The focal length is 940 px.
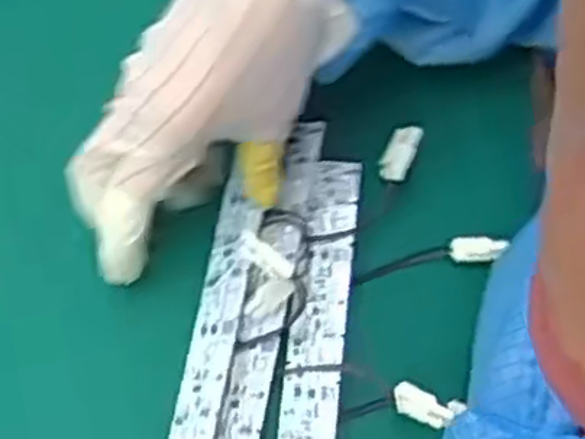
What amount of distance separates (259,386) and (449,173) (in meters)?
0.137

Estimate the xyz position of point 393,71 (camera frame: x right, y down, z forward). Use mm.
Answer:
(47, -70, 457)

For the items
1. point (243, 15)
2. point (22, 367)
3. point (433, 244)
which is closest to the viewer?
point (243, 15)

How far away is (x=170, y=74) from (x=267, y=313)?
0.371ft

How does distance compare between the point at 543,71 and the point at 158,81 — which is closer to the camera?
the point at 158,81

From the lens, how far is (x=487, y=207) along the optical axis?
446 mm

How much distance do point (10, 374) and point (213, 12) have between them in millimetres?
258

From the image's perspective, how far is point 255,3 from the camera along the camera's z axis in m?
0.357

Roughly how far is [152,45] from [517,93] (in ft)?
0.601

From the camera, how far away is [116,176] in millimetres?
376

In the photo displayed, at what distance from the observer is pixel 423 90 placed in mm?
460

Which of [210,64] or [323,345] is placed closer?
[210,64]

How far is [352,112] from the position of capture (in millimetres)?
453

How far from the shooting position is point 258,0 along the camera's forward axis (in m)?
0.357

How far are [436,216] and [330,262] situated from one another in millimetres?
55

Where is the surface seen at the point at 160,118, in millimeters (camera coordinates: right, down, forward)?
(-52, -40, 368)

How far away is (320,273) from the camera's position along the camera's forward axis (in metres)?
0.428

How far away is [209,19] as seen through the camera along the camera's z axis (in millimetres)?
362

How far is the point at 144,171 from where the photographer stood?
14.66 inches

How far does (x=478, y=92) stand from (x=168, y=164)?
0.555 ft

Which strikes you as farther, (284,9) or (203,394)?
(203,394)

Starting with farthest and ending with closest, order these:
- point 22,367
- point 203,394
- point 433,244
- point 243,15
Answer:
point 22,367, point 433,244, point 203,394, point 243,15

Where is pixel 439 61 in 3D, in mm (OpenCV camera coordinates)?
(69, -74, 456)
